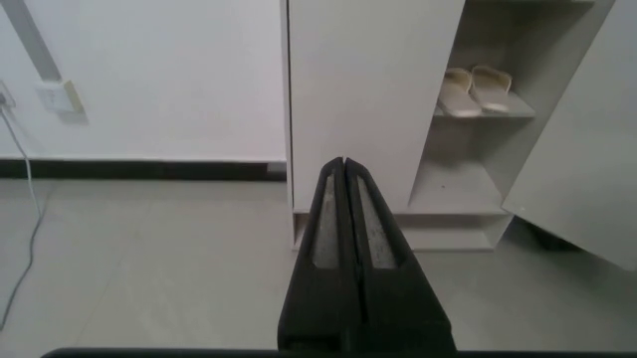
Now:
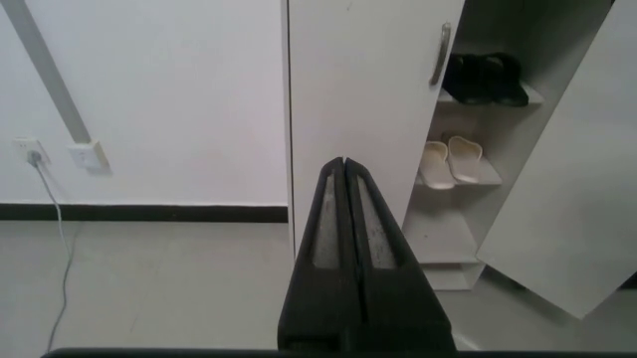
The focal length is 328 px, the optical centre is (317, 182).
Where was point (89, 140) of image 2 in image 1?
[58, 78]
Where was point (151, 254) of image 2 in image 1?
[132, 212]
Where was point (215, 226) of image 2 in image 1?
[205, 185]
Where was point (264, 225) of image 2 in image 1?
[259, 184]
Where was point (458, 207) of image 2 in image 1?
[477, 159]
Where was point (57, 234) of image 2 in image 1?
[26, 192]
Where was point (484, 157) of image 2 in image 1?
[512, 91]
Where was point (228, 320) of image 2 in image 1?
[216, 281]
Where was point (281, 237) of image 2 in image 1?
[278, 197]
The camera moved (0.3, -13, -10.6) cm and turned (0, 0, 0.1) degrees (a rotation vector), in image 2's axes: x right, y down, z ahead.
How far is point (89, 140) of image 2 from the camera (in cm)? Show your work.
Same point in image 1: (58, 78)
Lens distortion: small
With the camera's turn undone = (58, 78) rotated by (0, 0, -0.1) degrees = (58, 78)
Shift in y = 78 - 140 = -62 px
Pixels from centre = 78 - 182 = -104 px
Depth = (focal length * move down - pixels from centre * move ahead) / shift = (328 * (-13) - (-104) * (-10.6)) / (-62) = (-4264 - 1102.4) / (-62) = -5366.4 / (-62) = 86.6 cm
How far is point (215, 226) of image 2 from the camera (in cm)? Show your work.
Same point in image 1: (205, 185)
Lens distortion: small
With the camera's turn undone = (205, 185) rotated by (0, 0, -0.1) degrees = (205, 185)
Shift in y = 185 - 226 = -41 px
Pixels from centre = 185 - 182 = 3 px
Depth = (focal length * move down - pixels from centre * move ahead) / shift = (328 * (-13) - 3 * (-10.6)) / (-41) = (-4264 - (-31.8)) / (-41) = -4232.2 / (-41) = 103.2 cm
